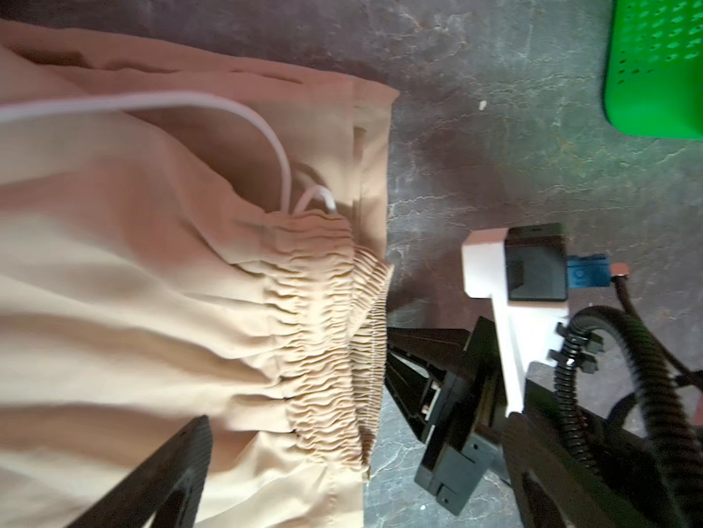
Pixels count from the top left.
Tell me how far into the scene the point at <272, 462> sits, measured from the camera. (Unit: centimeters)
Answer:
17.8
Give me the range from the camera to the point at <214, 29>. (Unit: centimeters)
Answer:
17.0
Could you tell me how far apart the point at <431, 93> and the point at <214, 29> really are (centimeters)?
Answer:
14.4
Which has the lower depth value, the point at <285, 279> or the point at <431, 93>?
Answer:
point at <285, 279>
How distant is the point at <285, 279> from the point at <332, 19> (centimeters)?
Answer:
15.7
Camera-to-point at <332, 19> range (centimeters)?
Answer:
18.7
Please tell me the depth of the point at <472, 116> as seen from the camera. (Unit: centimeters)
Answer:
22.9
